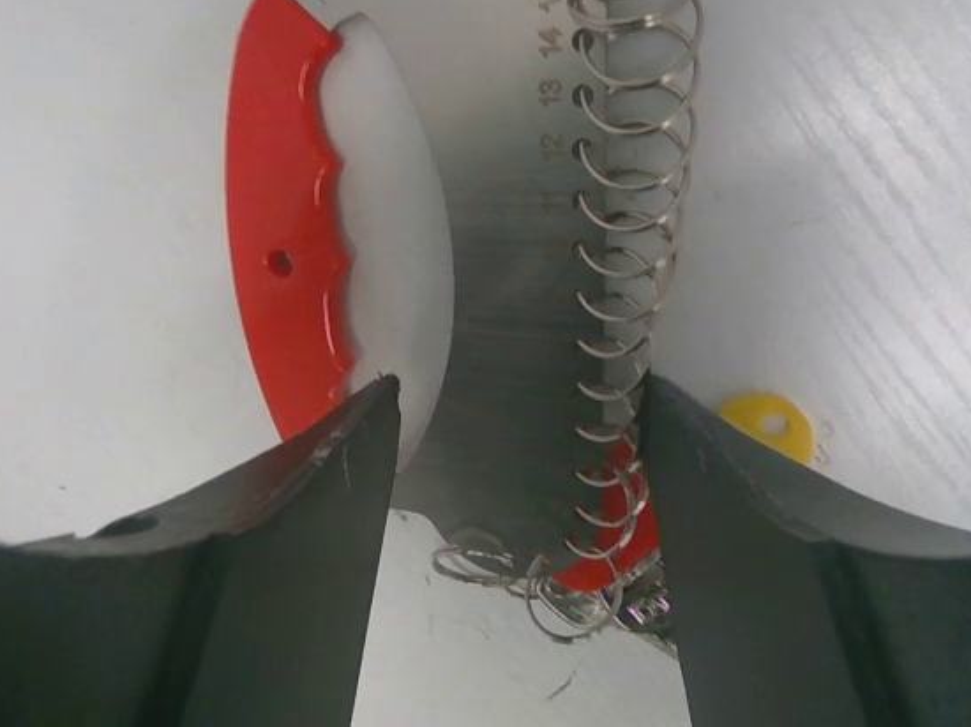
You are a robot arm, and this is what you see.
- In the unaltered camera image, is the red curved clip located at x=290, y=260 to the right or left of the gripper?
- left
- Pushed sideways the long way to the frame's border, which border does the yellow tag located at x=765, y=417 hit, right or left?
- left
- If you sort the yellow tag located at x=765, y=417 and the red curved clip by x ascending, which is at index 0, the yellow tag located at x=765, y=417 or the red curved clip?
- the red curved clip
